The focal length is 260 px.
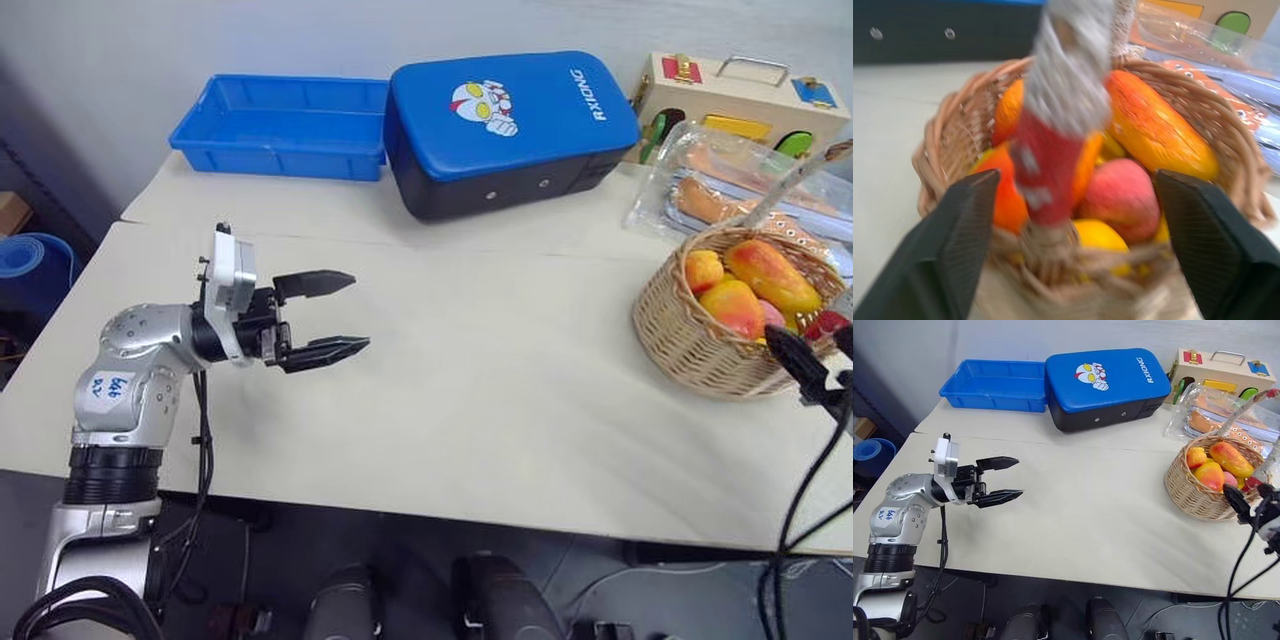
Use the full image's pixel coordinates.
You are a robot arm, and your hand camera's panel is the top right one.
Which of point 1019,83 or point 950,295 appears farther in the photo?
point 1019,83

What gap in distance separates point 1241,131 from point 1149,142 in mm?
59

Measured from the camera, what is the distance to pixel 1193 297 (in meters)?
0.07

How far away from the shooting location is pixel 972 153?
19.6 centimetres

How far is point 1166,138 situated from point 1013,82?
126mm

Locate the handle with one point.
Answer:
(1047, 166)

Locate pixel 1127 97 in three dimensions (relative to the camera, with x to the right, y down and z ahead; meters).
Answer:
(0.050, -0.047, 0.198)

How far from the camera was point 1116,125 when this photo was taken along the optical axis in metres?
0.20

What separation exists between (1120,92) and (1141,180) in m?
0.07

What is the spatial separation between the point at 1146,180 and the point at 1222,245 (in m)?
0.10

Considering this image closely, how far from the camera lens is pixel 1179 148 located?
178 millimetres

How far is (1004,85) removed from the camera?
8.33 inches

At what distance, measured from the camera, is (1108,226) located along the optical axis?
6.10 inches

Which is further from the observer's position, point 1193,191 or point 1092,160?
point 1092,160

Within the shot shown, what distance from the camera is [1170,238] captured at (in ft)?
0.29

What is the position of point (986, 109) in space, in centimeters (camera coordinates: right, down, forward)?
(-5.9, -3.9, 20.4)

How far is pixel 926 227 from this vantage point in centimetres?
6.4
